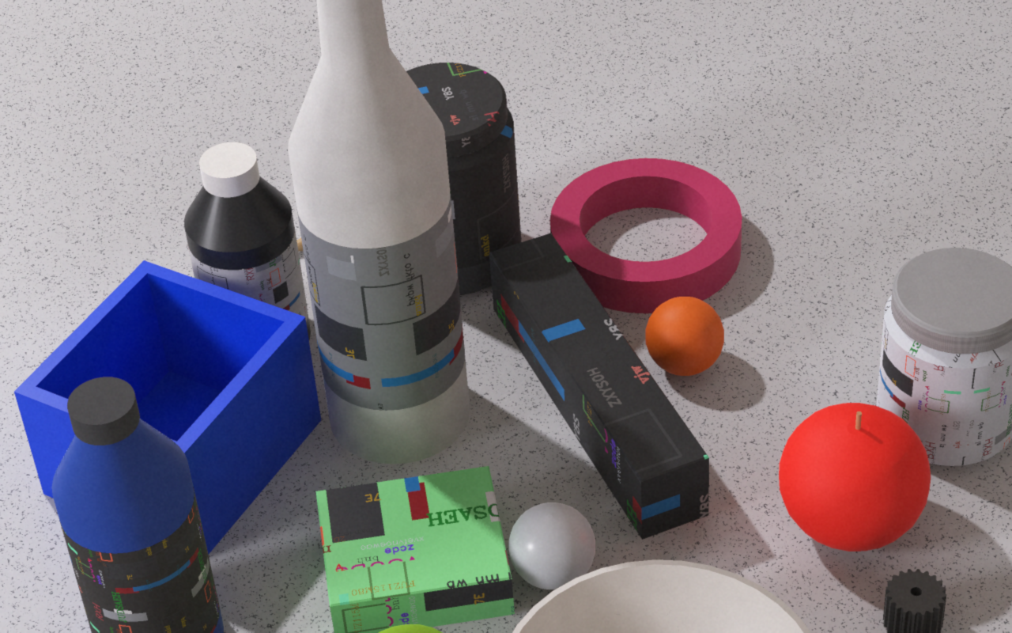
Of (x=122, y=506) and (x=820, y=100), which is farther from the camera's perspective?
(x=820, y=100)

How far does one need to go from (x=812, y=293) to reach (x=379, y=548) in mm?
312

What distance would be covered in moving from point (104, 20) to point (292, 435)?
44.0 centimetres

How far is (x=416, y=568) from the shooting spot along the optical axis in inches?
41.91

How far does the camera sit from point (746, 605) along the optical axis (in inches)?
40.52

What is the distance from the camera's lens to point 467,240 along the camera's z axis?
121.7cm

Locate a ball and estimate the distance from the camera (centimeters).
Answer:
[685, 335], 116.3 centimeters

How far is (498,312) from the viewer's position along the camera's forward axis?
1231 millimetres

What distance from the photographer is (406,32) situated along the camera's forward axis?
1.445 meters

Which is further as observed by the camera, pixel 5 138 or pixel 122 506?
pixel 5 138

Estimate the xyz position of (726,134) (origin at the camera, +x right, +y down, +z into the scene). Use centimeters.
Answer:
(13.6, -11.2, 134.7)

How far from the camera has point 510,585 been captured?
1060 millimetres

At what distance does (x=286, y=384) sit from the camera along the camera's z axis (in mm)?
1135

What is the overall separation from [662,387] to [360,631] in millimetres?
228

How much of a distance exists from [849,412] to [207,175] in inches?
13.86

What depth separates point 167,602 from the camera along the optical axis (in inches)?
40.09

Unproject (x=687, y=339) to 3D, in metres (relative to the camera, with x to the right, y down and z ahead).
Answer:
(0.096, 0.012, 1.163)

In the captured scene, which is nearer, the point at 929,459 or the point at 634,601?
the point at 634,601
